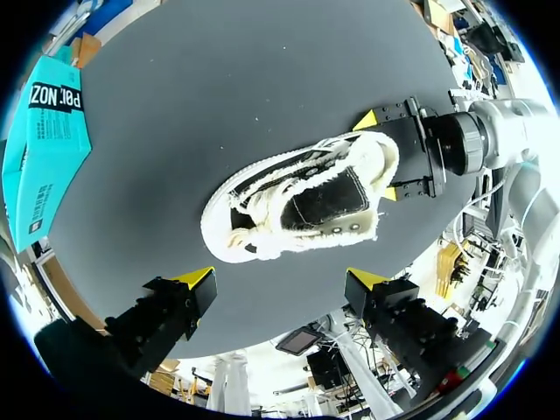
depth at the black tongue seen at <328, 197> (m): 0.16
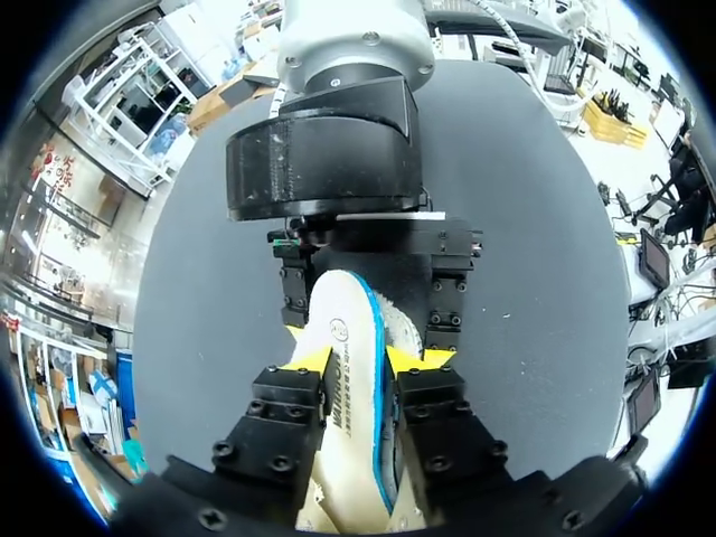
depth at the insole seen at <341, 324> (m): 0.12
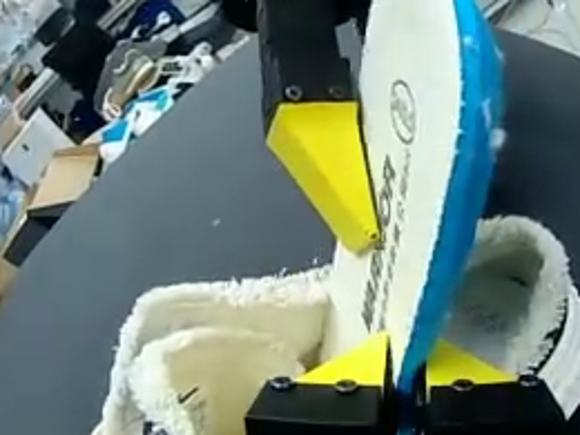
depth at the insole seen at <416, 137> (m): 0.09
